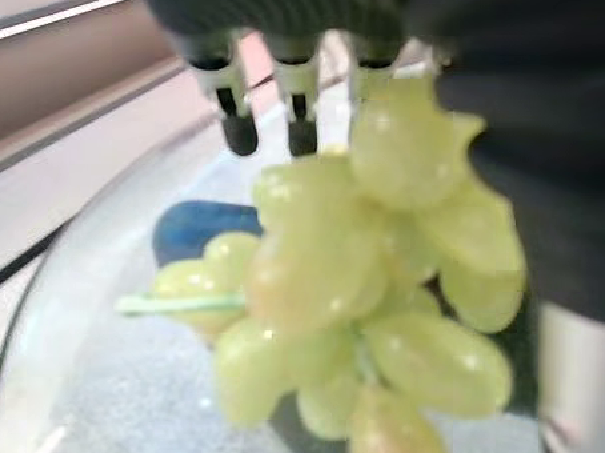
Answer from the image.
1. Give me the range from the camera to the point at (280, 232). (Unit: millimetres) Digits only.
108
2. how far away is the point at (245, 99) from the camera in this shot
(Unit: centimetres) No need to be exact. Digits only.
13
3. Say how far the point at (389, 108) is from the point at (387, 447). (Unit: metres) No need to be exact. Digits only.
0.09
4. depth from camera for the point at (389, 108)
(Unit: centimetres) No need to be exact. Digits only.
10
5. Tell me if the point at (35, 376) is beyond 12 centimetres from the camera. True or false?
True.
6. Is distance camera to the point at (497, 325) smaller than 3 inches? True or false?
False.
